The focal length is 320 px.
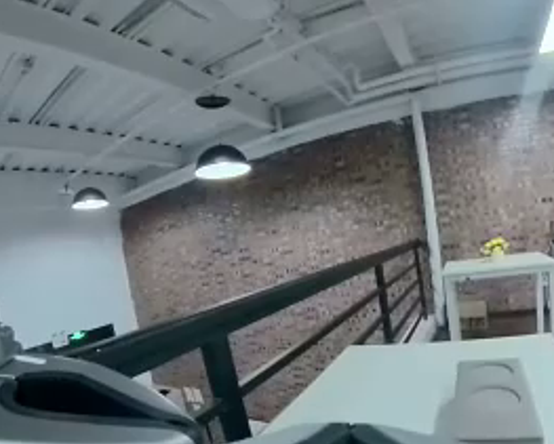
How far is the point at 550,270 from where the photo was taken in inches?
57.65

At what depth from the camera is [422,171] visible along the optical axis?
2.715 metres

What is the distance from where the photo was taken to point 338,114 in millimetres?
3144

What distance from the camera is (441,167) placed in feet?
9.039

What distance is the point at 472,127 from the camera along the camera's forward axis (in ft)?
8.503

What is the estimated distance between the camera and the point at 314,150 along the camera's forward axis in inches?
135.52

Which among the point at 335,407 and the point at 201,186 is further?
the point at 201,186

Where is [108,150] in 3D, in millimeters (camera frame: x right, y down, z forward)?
(-1774, -761, 3269)

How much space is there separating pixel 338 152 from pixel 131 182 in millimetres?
3563

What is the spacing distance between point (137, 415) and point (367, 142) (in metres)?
3.285

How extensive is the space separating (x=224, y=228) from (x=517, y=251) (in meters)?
3.351

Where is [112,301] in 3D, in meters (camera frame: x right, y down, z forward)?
(-2.595, 1.176, 4.752)

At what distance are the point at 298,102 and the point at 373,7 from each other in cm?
180.6

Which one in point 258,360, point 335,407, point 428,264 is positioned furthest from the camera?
point 258,360

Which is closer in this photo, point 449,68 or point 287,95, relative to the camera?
point 449,68

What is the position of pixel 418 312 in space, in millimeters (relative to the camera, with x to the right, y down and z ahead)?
(1310, 849, 2672)

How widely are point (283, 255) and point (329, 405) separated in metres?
3.099

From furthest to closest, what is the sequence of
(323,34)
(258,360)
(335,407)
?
1. (258,360)
2. (323,34)
3. (335,407)

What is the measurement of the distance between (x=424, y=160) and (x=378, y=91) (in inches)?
31.04

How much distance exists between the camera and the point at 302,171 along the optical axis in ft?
11.544

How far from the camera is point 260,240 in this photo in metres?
3.813

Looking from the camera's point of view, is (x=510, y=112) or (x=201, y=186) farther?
(x=201, y=186)

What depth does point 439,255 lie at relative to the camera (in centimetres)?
264.7
